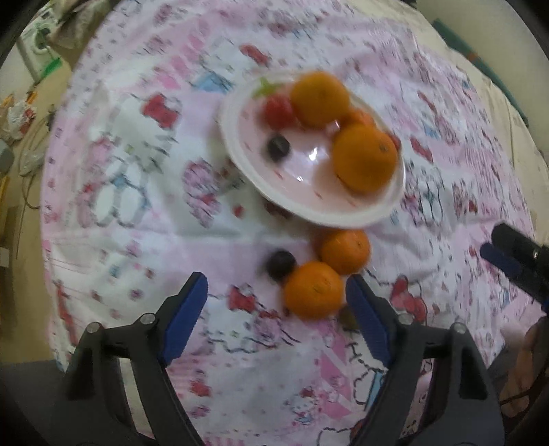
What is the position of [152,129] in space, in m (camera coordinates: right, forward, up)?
(-0.109, 0.151, 0.080)

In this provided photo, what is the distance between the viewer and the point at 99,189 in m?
0.127

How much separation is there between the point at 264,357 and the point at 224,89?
0.253 meters

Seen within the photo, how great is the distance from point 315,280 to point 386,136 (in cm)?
14.1

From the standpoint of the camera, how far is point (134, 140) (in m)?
0.146

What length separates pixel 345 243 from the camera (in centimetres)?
15.3

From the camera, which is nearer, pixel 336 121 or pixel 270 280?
pixel 270 280

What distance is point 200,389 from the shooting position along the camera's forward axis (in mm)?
107

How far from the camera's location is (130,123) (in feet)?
0.477

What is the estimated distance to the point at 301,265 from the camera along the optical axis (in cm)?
15.7

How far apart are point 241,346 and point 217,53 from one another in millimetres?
319

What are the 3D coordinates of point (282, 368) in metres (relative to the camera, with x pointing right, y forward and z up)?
(0.005, 0.130, -0.112)

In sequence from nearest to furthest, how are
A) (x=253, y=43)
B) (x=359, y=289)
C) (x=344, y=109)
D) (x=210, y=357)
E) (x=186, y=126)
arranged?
(x=359, y=289) < (x=210, y=357) < (x=186, y=126) < (x=344, y=109) < (x=253, y=43)

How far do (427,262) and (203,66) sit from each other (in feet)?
1.121

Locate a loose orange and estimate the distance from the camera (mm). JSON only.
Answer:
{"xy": [314, 290], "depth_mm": 138}

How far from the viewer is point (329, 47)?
255 millimetres

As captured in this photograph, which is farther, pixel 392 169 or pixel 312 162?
pixel 312 162

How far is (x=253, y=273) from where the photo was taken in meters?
0.156
